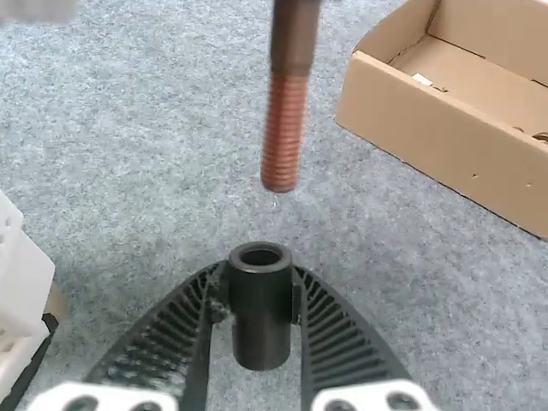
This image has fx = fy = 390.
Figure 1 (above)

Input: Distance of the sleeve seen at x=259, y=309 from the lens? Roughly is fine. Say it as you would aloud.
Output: twelve centimetres
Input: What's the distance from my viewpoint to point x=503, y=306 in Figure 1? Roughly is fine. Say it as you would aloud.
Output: twenty-five centimetres
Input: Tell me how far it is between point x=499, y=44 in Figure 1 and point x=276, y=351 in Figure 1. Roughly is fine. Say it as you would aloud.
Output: thirty-eight centimetres
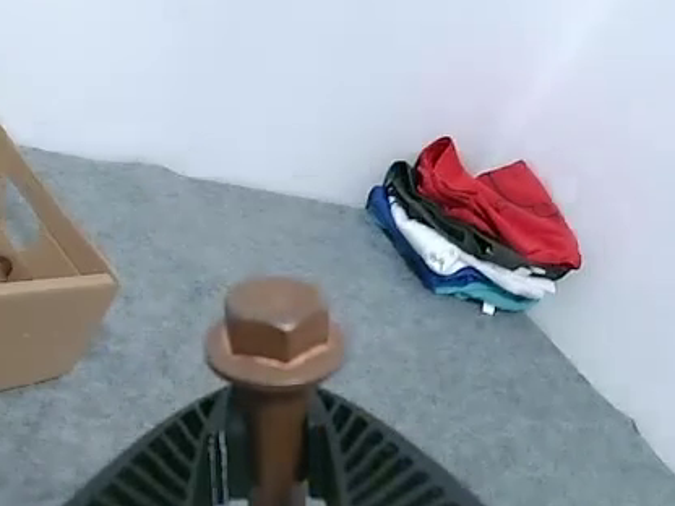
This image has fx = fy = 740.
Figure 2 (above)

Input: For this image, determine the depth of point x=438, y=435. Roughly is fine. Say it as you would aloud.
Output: forty-six centimetres
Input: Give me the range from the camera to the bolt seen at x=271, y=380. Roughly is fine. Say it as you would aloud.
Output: eleven centimetres
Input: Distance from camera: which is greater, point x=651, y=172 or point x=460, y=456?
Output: point x=651, y=172
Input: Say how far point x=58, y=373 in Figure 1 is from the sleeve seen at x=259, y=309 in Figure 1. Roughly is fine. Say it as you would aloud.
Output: fifteen centimetres
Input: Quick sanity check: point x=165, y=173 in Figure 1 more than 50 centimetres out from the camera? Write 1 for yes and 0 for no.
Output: 0
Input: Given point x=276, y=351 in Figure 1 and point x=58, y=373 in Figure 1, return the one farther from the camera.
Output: point x=58, y=373 in Figure 1
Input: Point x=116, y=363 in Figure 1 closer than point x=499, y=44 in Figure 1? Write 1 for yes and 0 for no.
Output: 1
